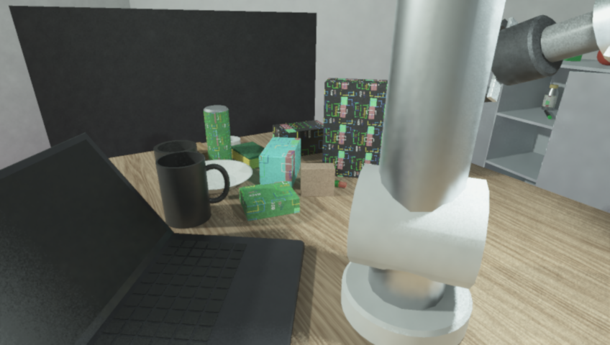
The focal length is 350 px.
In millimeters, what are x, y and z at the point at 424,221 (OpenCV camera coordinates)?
(108, 44, 315)

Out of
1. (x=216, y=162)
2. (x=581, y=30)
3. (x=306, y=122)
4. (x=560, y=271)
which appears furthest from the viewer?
(x=306, y=122)

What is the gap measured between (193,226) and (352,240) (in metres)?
0.323

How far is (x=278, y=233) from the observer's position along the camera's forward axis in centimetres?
55.3

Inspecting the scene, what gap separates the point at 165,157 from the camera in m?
0.573

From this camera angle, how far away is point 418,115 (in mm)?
289

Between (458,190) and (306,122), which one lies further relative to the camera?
(306,122)

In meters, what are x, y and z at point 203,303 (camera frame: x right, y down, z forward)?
(-0.116, 0.150, 0.398)

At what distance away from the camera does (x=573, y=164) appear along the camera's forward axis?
1.089 metres

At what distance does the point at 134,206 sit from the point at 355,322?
33.6 cm

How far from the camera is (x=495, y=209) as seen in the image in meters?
0.632

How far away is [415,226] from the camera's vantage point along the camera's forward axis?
0.316m

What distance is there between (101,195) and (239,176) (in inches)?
12.28

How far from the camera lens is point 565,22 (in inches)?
15.61

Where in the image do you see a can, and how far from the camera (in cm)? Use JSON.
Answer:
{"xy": [218, 132], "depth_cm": 76.4}

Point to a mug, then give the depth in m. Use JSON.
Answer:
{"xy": [187, 188], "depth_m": 0.540}

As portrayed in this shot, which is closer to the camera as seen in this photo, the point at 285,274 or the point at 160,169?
the point at 285,274

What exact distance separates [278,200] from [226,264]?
163mm

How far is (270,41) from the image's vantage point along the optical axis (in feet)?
4.002

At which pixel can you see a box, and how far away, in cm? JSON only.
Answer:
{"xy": [268, 200], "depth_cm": 59.3}
